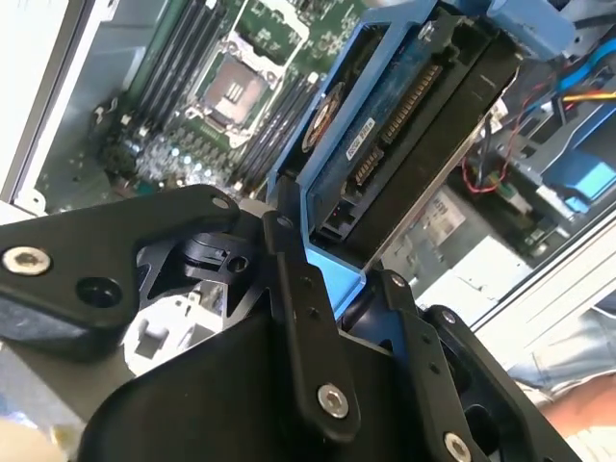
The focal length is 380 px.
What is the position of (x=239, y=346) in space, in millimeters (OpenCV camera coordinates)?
(-13, 23, 75)

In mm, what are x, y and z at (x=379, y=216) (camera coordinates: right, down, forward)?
(24, -5, 128)

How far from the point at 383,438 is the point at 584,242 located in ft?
1.106

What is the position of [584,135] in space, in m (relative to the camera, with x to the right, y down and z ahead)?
(0.241, -0.083, 0.327)

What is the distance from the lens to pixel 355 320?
124 millimetres

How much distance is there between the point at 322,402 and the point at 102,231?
55 mm

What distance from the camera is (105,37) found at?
0.926 feet

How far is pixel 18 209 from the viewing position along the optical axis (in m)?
0.302

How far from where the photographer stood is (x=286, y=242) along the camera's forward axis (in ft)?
0.337

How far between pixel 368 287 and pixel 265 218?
42mm

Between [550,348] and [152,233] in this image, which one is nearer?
[152,233]

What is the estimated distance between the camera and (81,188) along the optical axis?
0.356m

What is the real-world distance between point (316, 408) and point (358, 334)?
0.196ft

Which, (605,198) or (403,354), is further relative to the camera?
(605,198)

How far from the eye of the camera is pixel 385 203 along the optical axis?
0.126 meters

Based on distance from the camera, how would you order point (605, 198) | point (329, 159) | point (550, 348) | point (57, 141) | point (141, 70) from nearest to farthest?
point (329, 159), point (57, 141), point (605, 198), point (141, 70), point (550, 348)

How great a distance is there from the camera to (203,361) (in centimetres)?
6.8

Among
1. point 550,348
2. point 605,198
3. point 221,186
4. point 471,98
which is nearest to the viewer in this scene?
point 471,98

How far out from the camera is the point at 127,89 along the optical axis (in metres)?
0.399

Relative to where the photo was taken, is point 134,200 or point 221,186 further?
point 221,186

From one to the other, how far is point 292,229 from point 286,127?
327 millimetres

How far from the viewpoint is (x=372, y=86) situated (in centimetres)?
13.7

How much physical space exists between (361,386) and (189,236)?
0.175 ft
